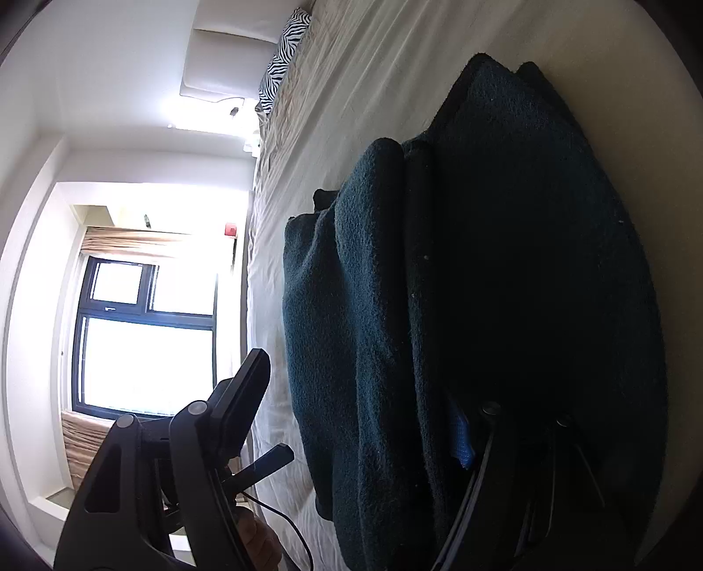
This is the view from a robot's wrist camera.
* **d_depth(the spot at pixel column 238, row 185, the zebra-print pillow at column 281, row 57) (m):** 1.08
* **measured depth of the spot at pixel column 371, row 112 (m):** 0.24
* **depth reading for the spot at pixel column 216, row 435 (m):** 0.07
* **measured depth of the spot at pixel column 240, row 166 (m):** 2.05
